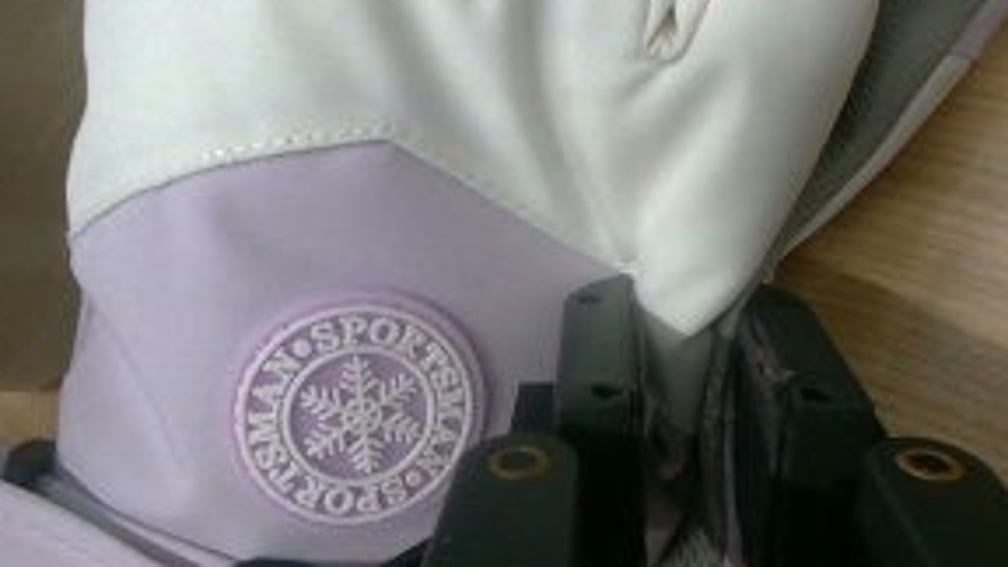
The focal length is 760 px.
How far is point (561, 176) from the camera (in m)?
0.098
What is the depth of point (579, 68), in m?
0.094
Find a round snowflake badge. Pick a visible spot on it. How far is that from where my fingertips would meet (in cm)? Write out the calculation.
Where the fingertips would meet: at (663, 369), depth ≈ 11.2 cm
Round snowflake badge: at (355, 404), depth ≈ 9.4 cm
Forward = object depth - fingertip depth = 9.4 - 11.2 = -1.8 cm
Right of the fingertips ≈ -4.0 cm
Down from the fingertips ≈ 0.3 cm
Distance = √(forward² + right² + down²) = √((-1.8)² + (-4.0)² + 0.3²) = 4.4 cm
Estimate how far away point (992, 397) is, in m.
0.110
